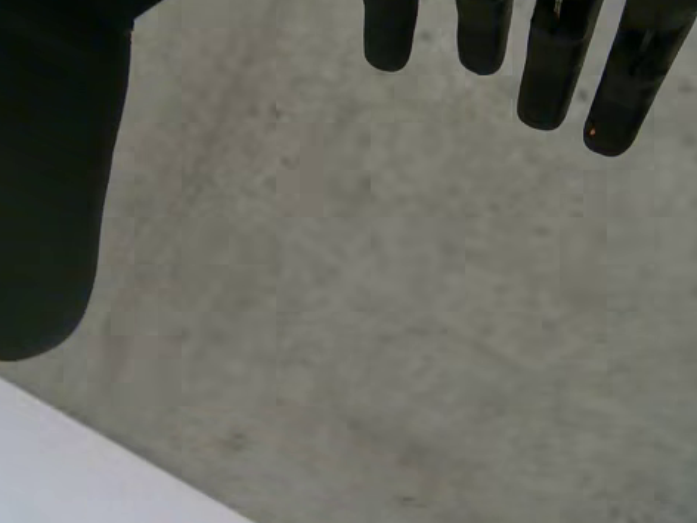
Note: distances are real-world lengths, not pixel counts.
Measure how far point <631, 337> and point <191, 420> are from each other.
50.2 centimeters
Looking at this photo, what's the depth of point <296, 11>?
66.0 centimeters
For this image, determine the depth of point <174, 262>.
67.3 centimeters
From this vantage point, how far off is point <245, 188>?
66.5 centimeters
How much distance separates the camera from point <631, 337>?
61.9 centimeters
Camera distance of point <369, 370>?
64.9 centimeters
